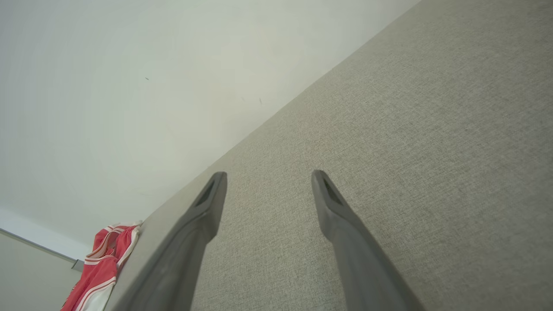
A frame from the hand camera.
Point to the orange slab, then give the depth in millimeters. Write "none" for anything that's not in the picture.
none
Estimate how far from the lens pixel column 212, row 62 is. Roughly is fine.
Roughly 535 millimeters.
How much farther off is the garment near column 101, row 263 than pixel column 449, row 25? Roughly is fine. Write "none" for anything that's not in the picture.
My estimate is 227 millimeters.
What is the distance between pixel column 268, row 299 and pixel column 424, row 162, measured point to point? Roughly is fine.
My estimate is 173 millimeters.
